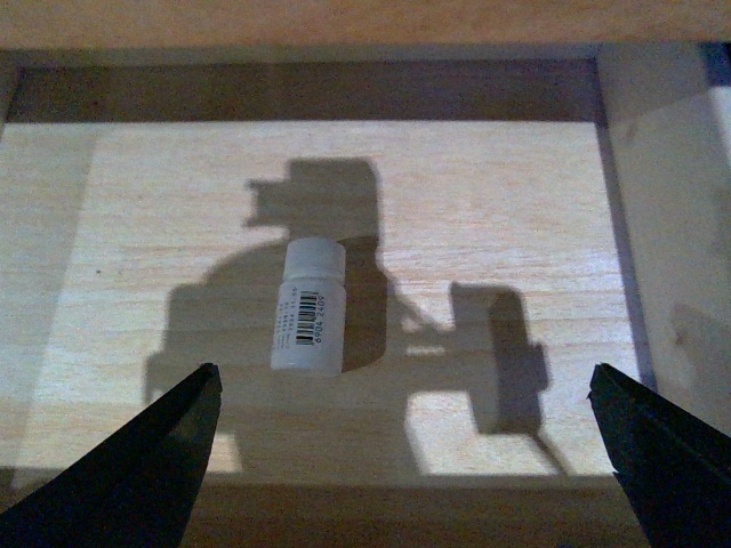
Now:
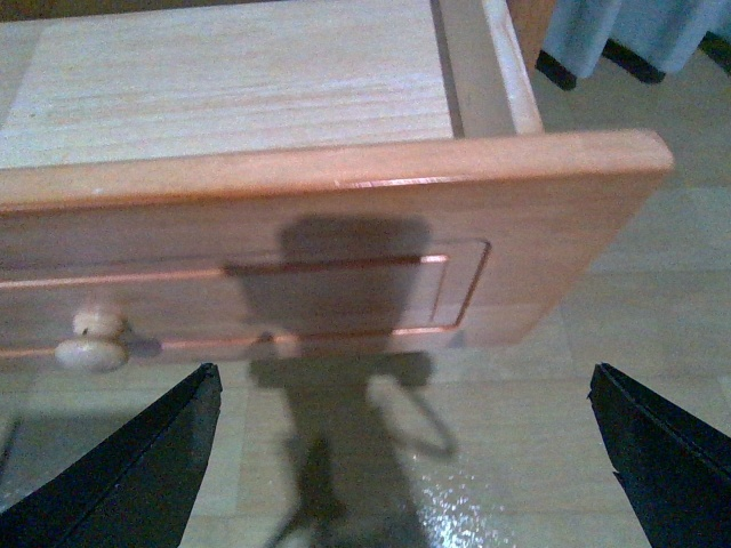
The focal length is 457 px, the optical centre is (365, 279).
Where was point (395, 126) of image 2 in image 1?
[566, 335]
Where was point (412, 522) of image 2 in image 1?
out of view
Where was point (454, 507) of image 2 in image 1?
out of view
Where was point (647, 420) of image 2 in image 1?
on the gripper
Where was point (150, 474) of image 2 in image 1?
on the gripper
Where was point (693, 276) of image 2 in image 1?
out of view
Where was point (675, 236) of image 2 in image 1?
out of view
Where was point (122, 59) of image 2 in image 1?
[205, 188]
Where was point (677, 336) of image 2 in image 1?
out of view
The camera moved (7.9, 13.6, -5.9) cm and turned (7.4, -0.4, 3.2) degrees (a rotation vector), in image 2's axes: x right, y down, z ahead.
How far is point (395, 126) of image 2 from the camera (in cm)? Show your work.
Same point in image 1: (566, 335)
Lens distortion: small
Without the rotation = (566, 335) rotated by (-7.4, 0.4, -3.2) degrees = (579, 385)
Disparity in y = 385 - 126 = 259 px
Pixels from centre = 385 - 279 = 106 px
Depth = (focal length × move down - pixels from centre × move ahead) / disparity = (457 × 13.6 - 106 × (-5.9)) / 259 = (6215.2 - (-625.4)) / 259 = 6840.6 / 259 = 26.4 cm
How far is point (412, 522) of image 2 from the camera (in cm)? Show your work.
Same point in image 1: out of view, so can't triangulate
Estimated depth ≈ 46.2 cm
